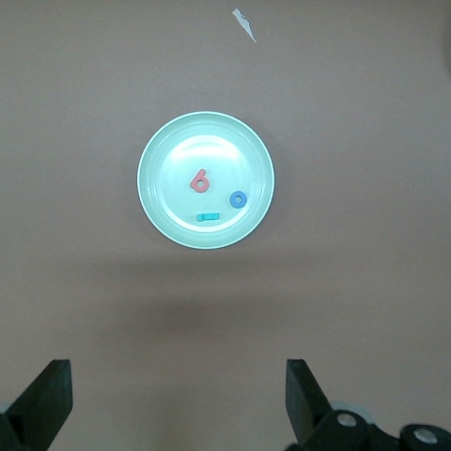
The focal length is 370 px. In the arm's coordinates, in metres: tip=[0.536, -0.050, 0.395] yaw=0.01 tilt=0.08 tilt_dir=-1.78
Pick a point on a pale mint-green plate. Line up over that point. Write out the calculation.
Pale mint-green plate: pixel (205, 171)
Going straight down, the gripper lands at: (201, 227)
Gap right in the picture ≈ 0.008 m
Gap up in the picture ≈ 0.083 m
Picture right, in the arm's axes = (cos(yaw), sin(yaw)) = (cos(0.01), sin(0.01)) = (1.000, 0.010)
Picture up, in the arm's axes = (-sin(yaw), cos(yaw)) = (-0.010, 1.000)
Move = gap right * picture right + gap up * picture up = 0.008 * (1.000, 0.010) + 0.083 * (-0.010, 1.000) = (0.007, 0.083) m
Target = tip + move = (0.536, -0.050) + (0.007, 0.083) = (0.543, 0.033) m
Distance to move = sqrt(0.007^2 + 0.083^2) = 0.083 m
Already lined up (within 0.02 m)? 0.083 >= 0.02, so no
